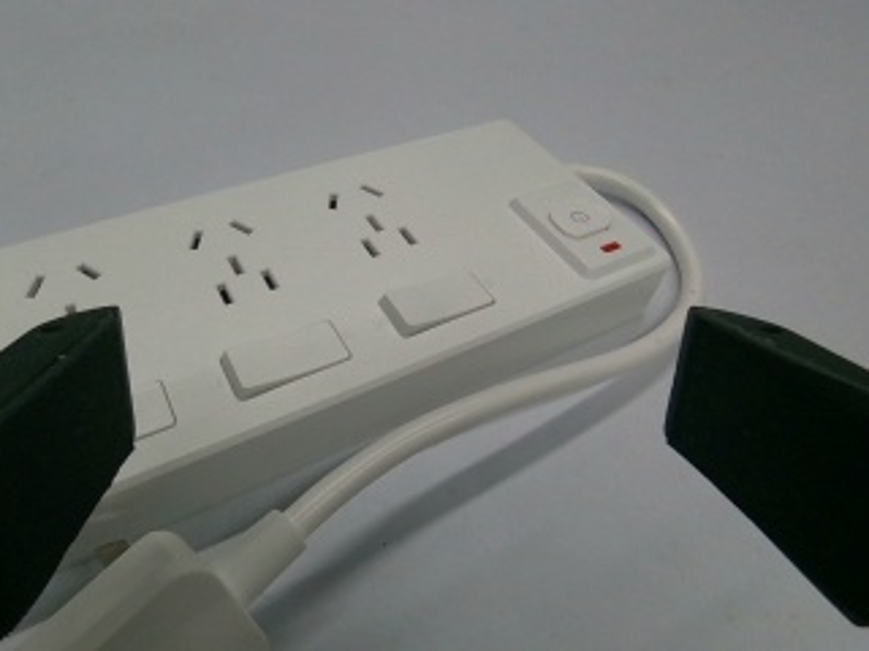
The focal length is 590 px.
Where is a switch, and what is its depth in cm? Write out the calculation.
Pixel: (267, 362)
Opposite edges: (229, 377), (338, 335)
Size in the image = sqrt((338 - 229)^2 + (377 - 335)^2) = 117 px
Physical size: about 2.9 cm
Distance = focal length * physical size / size in the image = 590 * 2.9 / 117 = 14.6 cm
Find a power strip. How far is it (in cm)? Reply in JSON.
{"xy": [346, 291], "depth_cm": 15.9}
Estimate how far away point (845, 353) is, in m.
0.187
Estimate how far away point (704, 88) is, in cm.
29.5
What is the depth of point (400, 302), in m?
0.155
